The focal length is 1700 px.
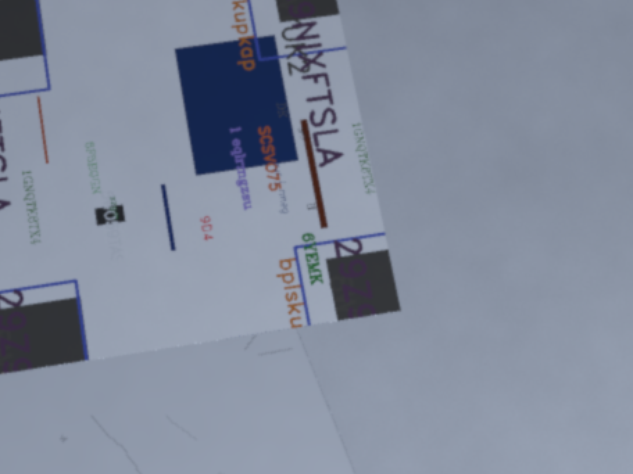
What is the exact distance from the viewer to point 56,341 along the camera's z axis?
0.610 meters

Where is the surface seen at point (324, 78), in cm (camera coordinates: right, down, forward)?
(0.3, -6.1, 65.1)

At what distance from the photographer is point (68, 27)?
2.139 feet

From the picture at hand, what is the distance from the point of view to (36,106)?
64.0 cm

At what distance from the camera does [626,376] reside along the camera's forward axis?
0.618m

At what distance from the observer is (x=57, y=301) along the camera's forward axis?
24.21 inches

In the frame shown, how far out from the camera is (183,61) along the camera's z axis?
2.132ft

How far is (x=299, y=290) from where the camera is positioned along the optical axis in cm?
62.2

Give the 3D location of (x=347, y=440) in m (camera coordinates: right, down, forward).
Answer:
(0.011, 0.072, 0.604)

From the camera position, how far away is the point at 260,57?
65.2 cm

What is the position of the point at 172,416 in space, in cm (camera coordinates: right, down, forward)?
(-5.1, 6.4, 60.4)

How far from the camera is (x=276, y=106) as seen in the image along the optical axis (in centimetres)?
64.6
